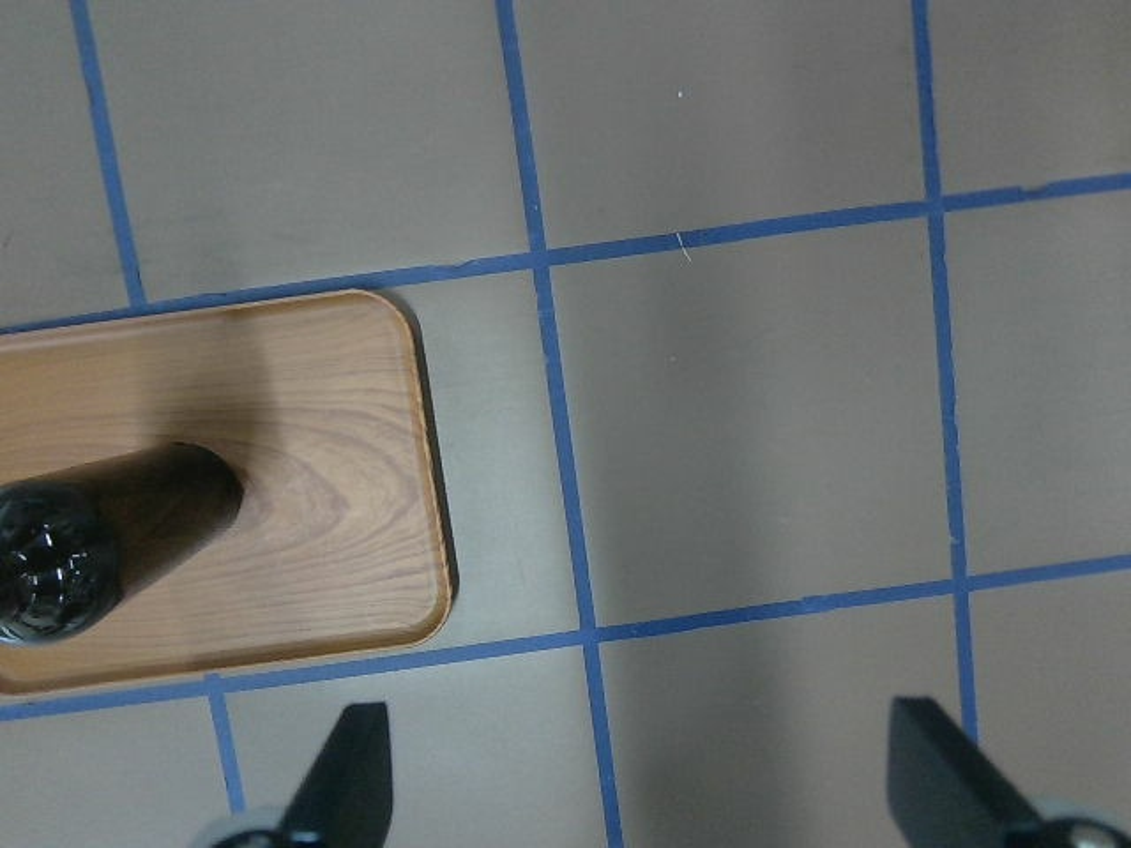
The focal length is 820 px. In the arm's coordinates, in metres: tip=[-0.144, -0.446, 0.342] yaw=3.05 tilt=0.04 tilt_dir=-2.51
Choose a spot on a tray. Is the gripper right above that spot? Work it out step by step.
Tray: at (320, 444)
Spot straight below the gripper: (576, 471)
Offset right in the picture ≈ -0.158 m
Offset up in the picture ≈ 0.022 m
Picture right, in the arm's axes = (cos(yaw), sin(yaw)) = (cos(3.05), sin(3.05)) = (-0.996, 0.091)
Picture up, in the arm's axes = (-sin(yaw), cos(yaw)) = (-0.091, -0.996)
Move = offset right × picture right + offset up × picture up = -0.158 × (-0.996, 0.091) + 0.022 × (-0.091, -0.996) = (0.155, -0.036) m
New position = tip + move = (-0.144, -0.446) + (0.155, -0.036) = (0.011, -0.482) m
Distance to move = √(0.155² + (-0.036)²) = 0.159 m
Lined up (within 0.02 m)? 0.159 ≥ 0.02, so no
